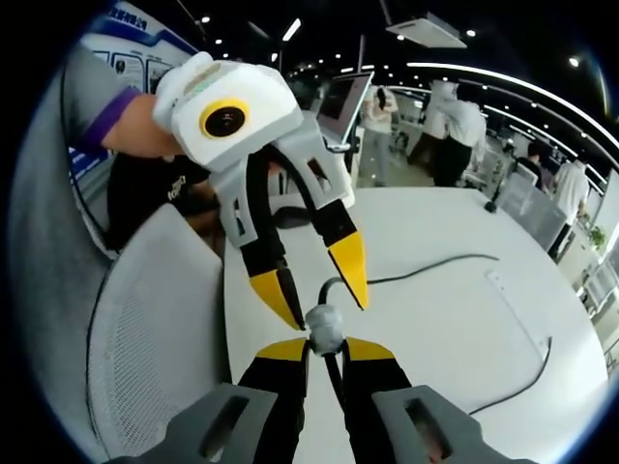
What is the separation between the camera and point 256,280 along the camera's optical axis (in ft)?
0.432

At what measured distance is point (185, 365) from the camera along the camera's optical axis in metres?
0.185

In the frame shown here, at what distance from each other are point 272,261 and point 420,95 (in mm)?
5822

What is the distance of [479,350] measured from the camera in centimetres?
24.4

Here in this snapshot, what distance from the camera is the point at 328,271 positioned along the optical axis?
0.384m

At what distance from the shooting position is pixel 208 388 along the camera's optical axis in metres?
0.194

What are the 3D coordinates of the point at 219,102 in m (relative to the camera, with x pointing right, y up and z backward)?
(-0.049, 0.068, -0.076)

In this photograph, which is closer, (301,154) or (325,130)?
(301,154)

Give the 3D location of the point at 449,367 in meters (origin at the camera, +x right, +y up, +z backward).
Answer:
(0.208, -0.202, -0.231)

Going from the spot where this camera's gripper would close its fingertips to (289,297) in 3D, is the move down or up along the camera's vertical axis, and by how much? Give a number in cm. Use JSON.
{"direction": "up", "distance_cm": 2.5}

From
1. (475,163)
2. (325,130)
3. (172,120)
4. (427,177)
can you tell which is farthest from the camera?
(427,177)

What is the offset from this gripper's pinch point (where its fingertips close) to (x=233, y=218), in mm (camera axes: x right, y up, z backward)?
(-64, 77, -10)

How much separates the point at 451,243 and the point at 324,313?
20.09 inches

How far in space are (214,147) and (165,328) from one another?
0.230 m

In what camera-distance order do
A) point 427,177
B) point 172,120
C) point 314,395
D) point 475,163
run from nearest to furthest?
point 172,120
point 314,395
point 475,163
point 427,177

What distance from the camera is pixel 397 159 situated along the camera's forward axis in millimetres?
3773

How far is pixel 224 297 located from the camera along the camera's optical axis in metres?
0.318

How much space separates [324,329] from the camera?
0.361 feet

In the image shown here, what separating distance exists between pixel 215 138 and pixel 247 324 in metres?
0.272

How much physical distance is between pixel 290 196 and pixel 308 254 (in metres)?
0.248

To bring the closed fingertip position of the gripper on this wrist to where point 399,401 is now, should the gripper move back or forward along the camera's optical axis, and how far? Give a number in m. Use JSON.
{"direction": "back", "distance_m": 0.078}

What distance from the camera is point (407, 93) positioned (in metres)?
3.888

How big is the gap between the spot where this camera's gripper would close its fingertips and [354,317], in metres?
0.201

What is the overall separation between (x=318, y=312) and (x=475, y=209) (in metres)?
0.879

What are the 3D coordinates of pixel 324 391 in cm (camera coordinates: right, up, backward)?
(0.8, -19.8, -21.6)

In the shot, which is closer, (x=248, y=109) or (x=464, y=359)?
(x=248, y=109)

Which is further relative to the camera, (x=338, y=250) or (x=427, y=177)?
(x=427, y=177)
